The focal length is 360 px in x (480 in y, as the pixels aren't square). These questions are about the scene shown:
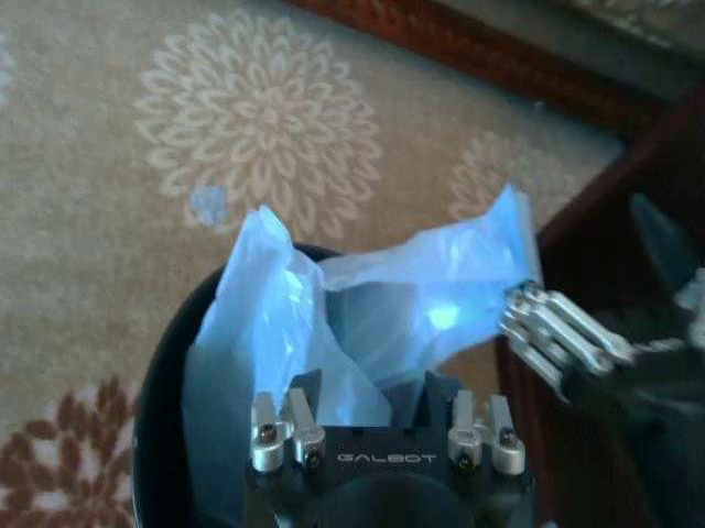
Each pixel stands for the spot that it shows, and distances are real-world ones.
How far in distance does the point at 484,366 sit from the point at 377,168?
0.344 metres

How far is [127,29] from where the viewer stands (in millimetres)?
644

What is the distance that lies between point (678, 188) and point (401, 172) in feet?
1.408

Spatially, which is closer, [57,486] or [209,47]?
[57,486]

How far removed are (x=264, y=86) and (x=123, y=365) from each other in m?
0.446

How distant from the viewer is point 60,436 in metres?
0.418

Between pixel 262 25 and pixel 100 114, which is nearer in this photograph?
pixel 100 114

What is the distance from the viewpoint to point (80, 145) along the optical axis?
21.45 inches

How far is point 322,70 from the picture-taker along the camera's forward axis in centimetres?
75.4

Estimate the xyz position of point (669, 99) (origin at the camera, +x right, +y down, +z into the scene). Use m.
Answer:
(0.754, -0.306, 0.865)

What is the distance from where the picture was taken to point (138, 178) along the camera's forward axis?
555 millimetres

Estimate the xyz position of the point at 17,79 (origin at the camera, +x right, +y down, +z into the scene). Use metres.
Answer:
(-0.525, -0.217, 0.548)

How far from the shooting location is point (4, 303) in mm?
442

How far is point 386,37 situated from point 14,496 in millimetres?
767

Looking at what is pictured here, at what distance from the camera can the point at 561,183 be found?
0.884 m

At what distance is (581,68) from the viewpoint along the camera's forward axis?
0.799 meters

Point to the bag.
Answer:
[331,319]

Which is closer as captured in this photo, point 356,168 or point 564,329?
point 564,329
